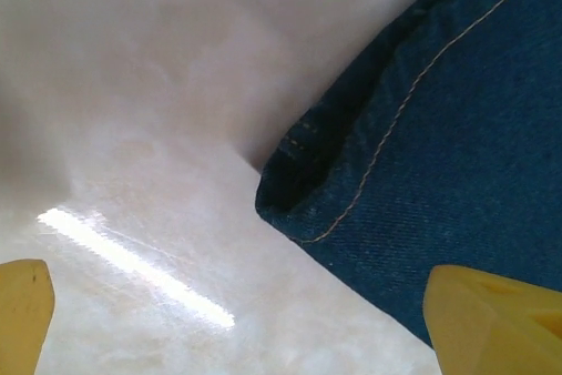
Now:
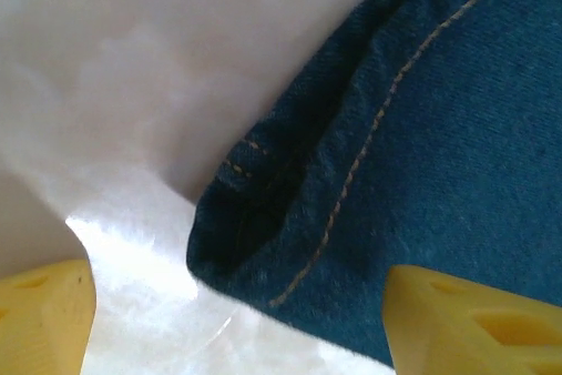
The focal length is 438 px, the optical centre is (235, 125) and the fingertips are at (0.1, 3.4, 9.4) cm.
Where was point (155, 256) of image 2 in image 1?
[227, 212]
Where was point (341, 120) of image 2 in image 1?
[372, 104]
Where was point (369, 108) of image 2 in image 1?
[393, 100]
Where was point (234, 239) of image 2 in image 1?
[289, 197]
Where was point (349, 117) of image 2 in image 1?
[378, 102]
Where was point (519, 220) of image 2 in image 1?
[532, 218]
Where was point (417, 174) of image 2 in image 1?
[435, 162]
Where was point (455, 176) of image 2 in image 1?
[469, 170]
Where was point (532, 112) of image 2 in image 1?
[536, 119]
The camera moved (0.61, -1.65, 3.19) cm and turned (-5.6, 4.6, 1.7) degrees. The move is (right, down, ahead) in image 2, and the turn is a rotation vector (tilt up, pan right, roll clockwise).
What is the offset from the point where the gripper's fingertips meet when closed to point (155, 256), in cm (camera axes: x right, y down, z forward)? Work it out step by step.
Match in image 1: (227, 212)
Lens distortion: small
With the camera's turn undone = (227, 212) rotated by (5.6, -4.6, -1.7) degrees = (194, 169)
Shift in y = 169 - 256 = -87 px
Pixels from centre = 169 - 125 = 44 px
Depth = (focal length * move down - pixels from centre * move ahead) / shift = (438 * (-1.65) - 44 * 3.19) / (-87) = (-722.7 - 140.36) / (-87) = -863.06 / (-87) = 9.9 cm
Right of the camera = (x - centre x) * depth / focal length = (155 - 235) * 9.9 / 438 = -1.8 cm
Down from the camera = (y - centre y) * depth / focal length = (256 - 125) * 9.9 / 438 = 3.0 cm
From the fingertips = (right, down, depth) - fingertips = (-1.8, 3.0, 9.9) - (0.1, 3.4, 9.4) = (-1.9, -0.4, 0.5) cm
Between the fingers? maybe
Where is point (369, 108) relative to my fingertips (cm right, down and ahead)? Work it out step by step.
Match in image 1: (393, 100)
Lens distortion: small
With the camera's turn undone = (393, 100) rotated by (5.6, -4.6, -1.7) degrees = (354, 54)
Shift in y = 54 - 108 = -54 px
Pixels from centre = 54 - 125 = -71 px
Depth = (focal length * move down - pixels from centre * move ahead) / shift = (438 * (-1.65) - (-71) * 3.19) / (-54) = (-722.7 - (-226.49)) / (-54) = -496.21 / (-54) = 9.2 cm
Right of the camera = (x - centre x) * depth / focal length = (369 - 235) * 9.2 / 438 = 2.8 cm
Down from the camera = (y - centre y) * depth / focal length = (108 - 125) * 9.2 / 438 = -0.4 cm
From the fingertips = (right, down, depth) - fingertips = (2.8, -0.4, 9.2) - (0.1, 3.4, 9.4) = (2.7, -3.8, -0.2) cm
Between the fingers? no
